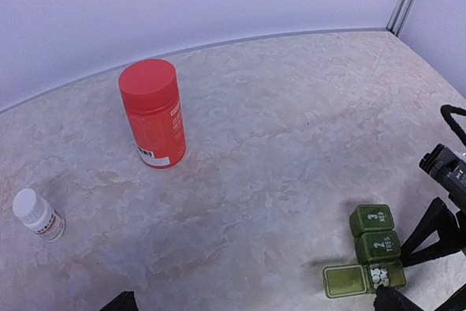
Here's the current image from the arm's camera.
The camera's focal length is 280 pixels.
Pulling a string tight with the orange-red bottle at [147, 83] as the anchor and the small white bottle at [32, 209] as the far end, which way does it stretch in the image, left or right?
Answer: left
If a tag for the gripper must sit beside it facing the small white bottle at [32, 209], should it go on the gripper's left or right side?
Answer: left
Measuring the gap starting at the orange-red bottle at [147, 83] and ending at the gripper, which direction would the ruler point, from the camera's view, right or left?
Answer: right
